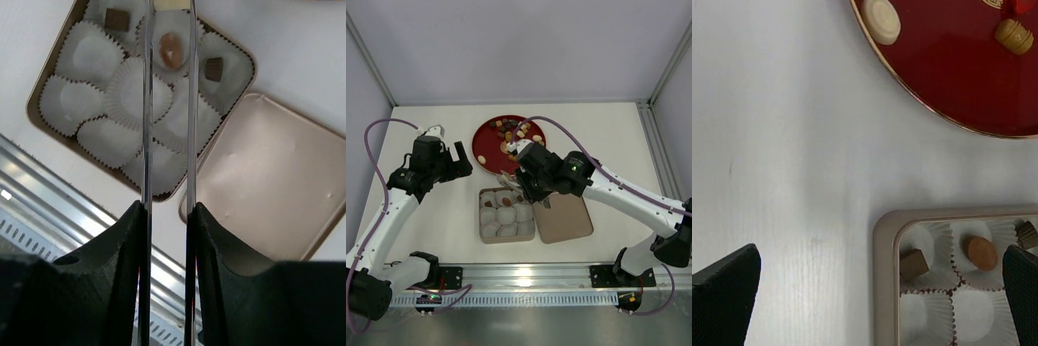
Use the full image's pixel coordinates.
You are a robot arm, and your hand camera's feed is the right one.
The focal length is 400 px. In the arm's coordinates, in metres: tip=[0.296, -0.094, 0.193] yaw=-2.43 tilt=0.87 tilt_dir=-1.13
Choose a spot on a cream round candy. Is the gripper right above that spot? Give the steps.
Cream round candy: at (881, 18)
Going straight down, the gripper lands at: (816, 219)
Offset right in the image ≈ 0.047 m
Offset up in the image ≈ 0.155 m
Image right, in the arm's axes = (cos(yaw), sin(yaw)) = (cos(-2.43), sin(-2.43)) = (-0.757, -0.653)
Image up, in the arm's axes = (-sin(yaw), cos(yaw)) = (0.653, -0.757)
Move = offset right × image right + offset up × image up = 0.047 × (-0.757, -0.653) + 0.155 × (0.653, -0.757) = (0.066, -0.148) m
Target = tip + move = (0.296, -0.094) + (0.066, -0.148) = (0.362, -0.242) m
Distance to move = √(0.066² + (-0.148)²) = 0.162 m
Lined up (within 0.02 m)? 0.162 ≥ 0.02, so no
